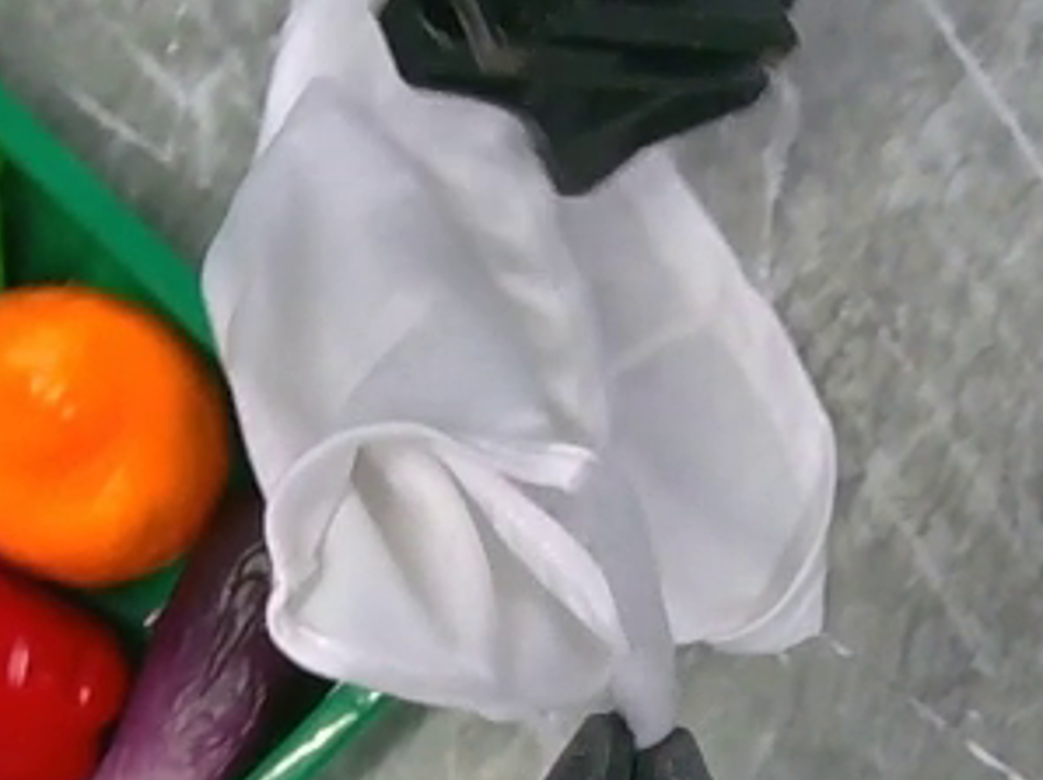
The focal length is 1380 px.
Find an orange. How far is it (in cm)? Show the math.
Pixel: (68, 407)
Endpoints: (23, 564), (128, 300)
Apparent size = √((128 - 23)² + (564 - 300)²) = 284 px
Physical size ≈ 7.6 cm
Distance from the camera = focal length × physical size / apparent size = 1380 × 7.6 / 284 = 36.9 cm
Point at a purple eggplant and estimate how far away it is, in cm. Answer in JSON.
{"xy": [208, 701], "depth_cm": 36.6}
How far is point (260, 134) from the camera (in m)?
0.428
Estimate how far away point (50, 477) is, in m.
0.357
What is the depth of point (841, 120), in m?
0.447
